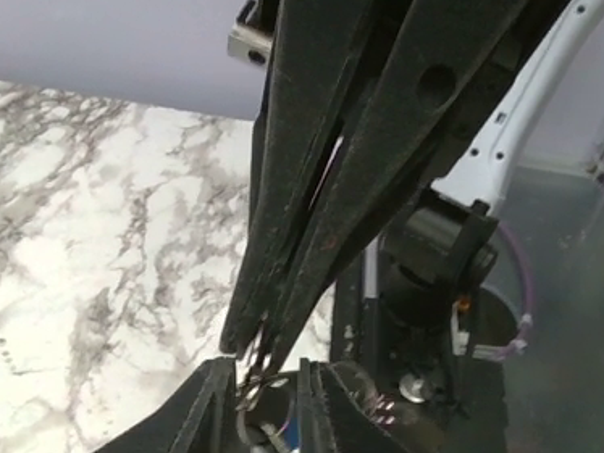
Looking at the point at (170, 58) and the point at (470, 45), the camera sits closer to the point at (470, 45).
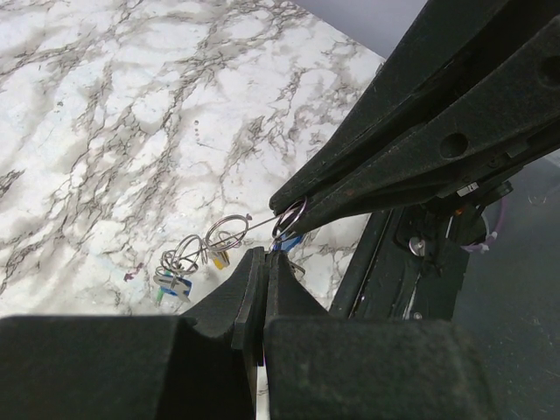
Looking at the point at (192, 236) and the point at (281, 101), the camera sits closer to the point at (192, 236).
